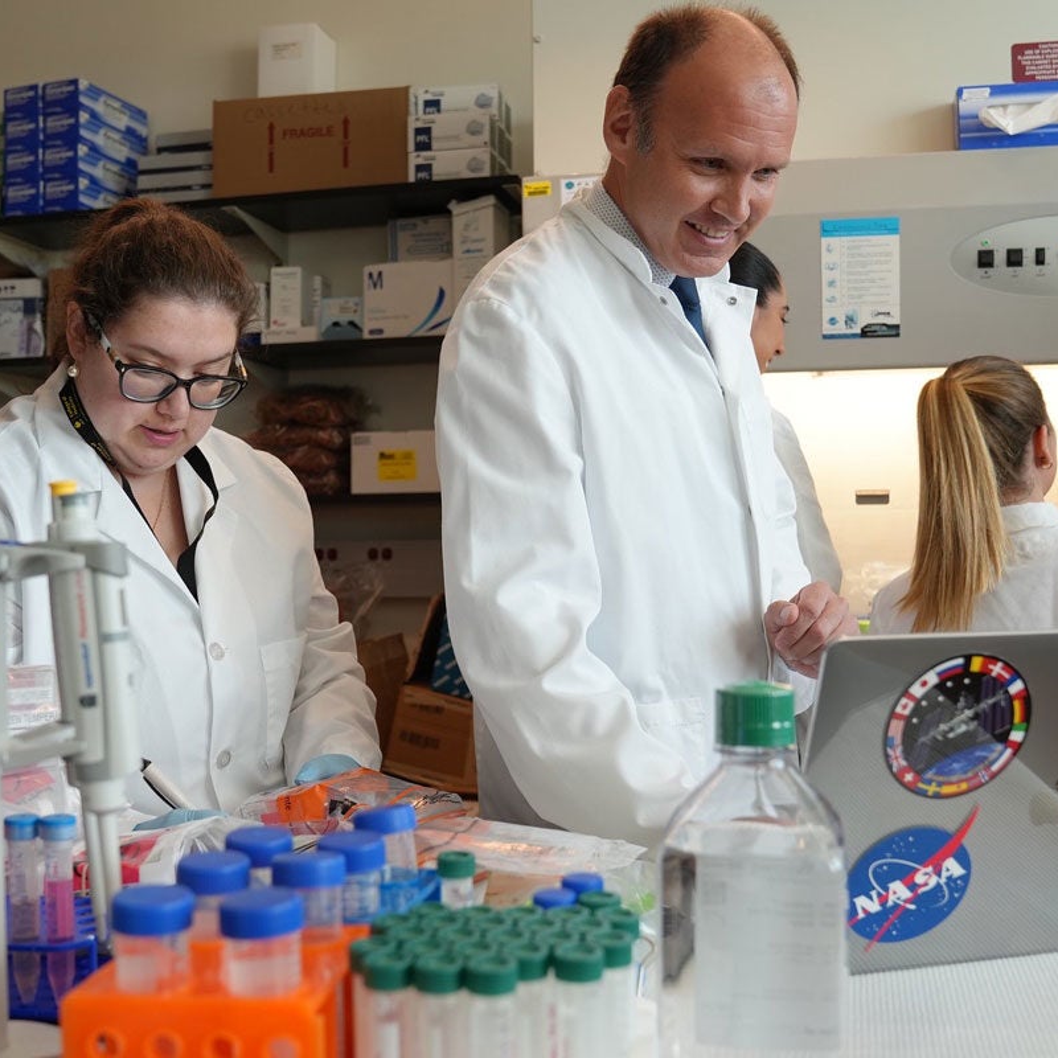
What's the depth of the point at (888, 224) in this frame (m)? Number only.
2.856
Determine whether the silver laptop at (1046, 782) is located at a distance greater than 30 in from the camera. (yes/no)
yes
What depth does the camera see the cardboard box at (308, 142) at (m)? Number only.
3.700
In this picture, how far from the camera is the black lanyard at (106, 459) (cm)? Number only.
207.6
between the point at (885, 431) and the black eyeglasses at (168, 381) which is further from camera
point at (885, 431)
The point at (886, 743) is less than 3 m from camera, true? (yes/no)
yes
